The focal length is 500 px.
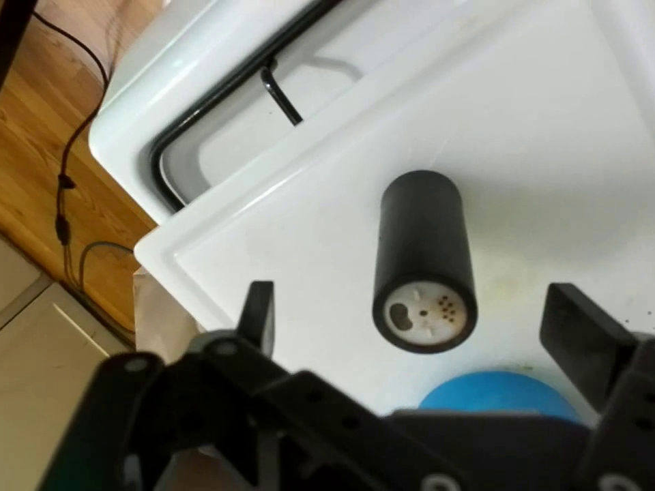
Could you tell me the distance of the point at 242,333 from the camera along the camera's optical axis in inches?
4.85

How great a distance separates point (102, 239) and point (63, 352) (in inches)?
14.69

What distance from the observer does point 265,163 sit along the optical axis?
0.26 metres

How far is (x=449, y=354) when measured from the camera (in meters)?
0.31

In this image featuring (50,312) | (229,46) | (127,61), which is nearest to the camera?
(229,46)

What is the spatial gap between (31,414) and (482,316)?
4.834ft

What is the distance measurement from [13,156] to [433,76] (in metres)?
1.55

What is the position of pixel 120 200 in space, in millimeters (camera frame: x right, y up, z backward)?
(-610, 132, -1458)

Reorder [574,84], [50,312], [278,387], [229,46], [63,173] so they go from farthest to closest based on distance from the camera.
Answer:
[50,312] → [63,173] → [229,46] → [574,84] → [278,387]

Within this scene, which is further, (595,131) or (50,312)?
(50,312)

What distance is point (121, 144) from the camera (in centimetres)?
31.4

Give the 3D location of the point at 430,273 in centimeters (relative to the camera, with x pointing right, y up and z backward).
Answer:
(3.6, -1.0, -17.8)

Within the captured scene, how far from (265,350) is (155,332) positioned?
0.55 m

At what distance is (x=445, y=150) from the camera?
0.25 meters

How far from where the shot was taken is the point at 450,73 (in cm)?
23.2

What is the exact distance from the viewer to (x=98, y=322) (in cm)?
169.7

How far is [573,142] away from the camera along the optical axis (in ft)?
0.79

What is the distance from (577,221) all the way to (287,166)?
150 mm

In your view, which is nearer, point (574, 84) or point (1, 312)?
point (574, 84)

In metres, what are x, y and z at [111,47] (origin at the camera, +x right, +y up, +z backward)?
(-0.534, 0.490, -1.225)

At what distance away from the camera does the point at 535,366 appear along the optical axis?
0.997 feet

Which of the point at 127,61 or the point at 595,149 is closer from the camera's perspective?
the point at 595,149

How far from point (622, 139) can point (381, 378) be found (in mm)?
193
